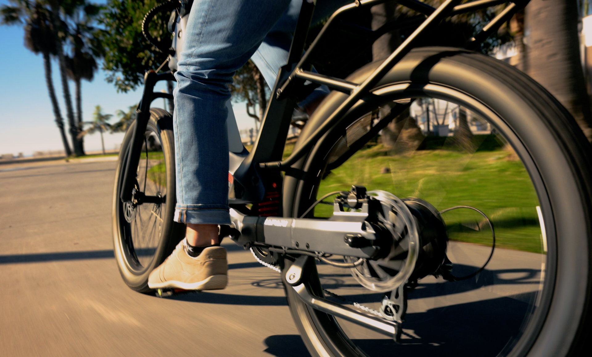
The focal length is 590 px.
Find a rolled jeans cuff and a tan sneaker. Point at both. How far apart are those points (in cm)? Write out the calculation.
Rolled jeans cuff: at (202, 214), depth: about 155.0 cm
Tan sneaker: at (192, 270), depth: about 159.1 cm
Difference in the image plane: about 15.8 cm
Depth difference = 159.1 - 155.0 = 4.1 cm
Straight-line distance = sqrt(difference in the image plane^2 + depth difference^2) = sqrt(15.8^2 + 4.1^2) = 16.3 cm
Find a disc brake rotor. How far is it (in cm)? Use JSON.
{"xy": [398, 252], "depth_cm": 128.7}
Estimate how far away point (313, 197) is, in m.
1.50
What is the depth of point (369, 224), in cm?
130.3
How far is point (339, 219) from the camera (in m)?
1.37
